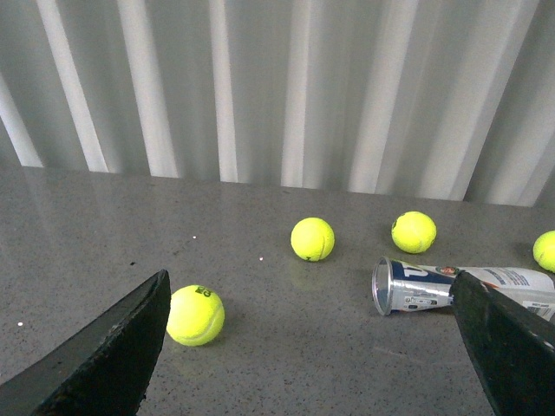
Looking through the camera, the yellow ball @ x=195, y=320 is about 363 millimeters away.
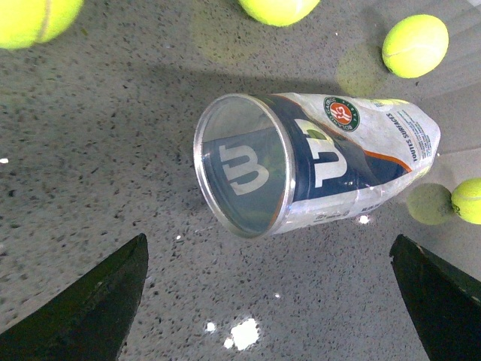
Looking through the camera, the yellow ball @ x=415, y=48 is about 328 millimeters away.
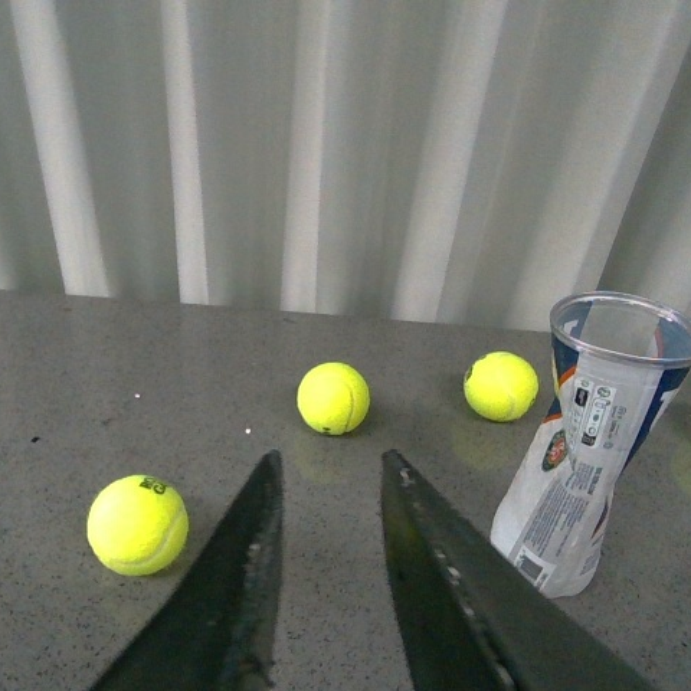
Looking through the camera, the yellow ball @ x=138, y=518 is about 365 millimeters away.
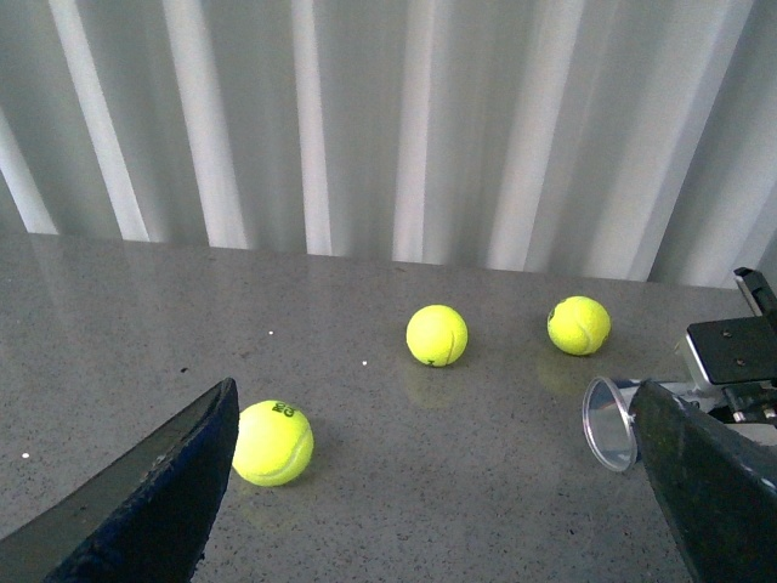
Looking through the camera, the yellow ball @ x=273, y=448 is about 362 millimeters away.
